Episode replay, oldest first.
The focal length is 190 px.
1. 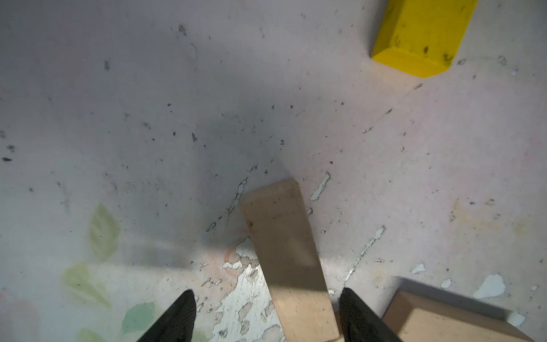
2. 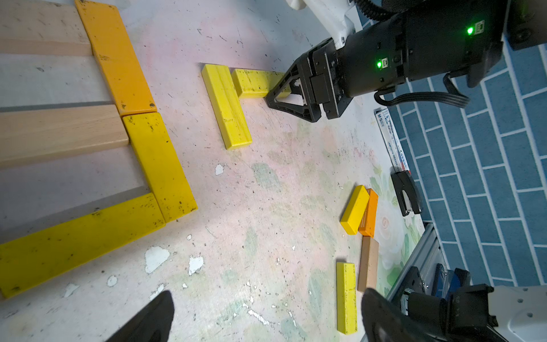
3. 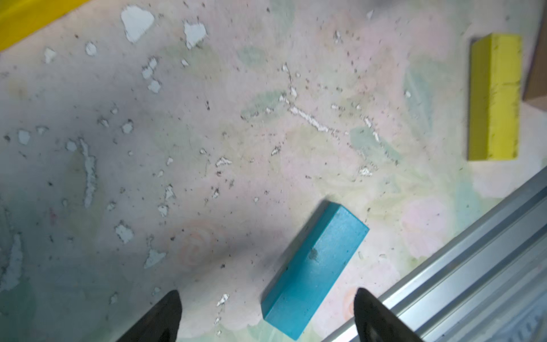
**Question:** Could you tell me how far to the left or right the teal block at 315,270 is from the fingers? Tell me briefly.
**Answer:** For the teal block at 315,270: 3.3 centimeters right.

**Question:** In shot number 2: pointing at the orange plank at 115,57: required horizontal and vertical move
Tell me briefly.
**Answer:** Move 12.9 centimeters left and 10.4 centimeters up to align with the orange plank at 115,57.

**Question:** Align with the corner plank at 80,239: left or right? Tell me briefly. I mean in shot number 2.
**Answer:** Easy: left.

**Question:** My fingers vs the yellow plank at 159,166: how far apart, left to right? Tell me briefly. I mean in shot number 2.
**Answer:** Roughly 9.4 centimeters left for the yellow plank at 159,166.

